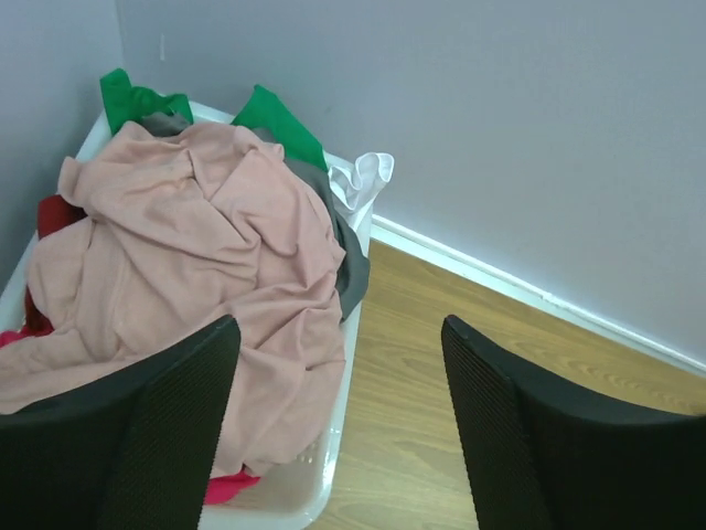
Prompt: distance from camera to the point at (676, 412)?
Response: About 64.8cm.

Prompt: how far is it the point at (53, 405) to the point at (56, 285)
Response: Roughly 24.7cm in a straight line.

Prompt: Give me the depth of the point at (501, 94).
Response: Estimated at 37.1cm.

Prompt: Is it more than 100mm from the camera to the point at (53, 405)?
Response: No

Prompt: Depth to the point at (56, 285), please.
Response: That's 27.7cm.

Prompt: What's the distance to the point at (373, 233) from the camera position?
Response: 56.5cm.

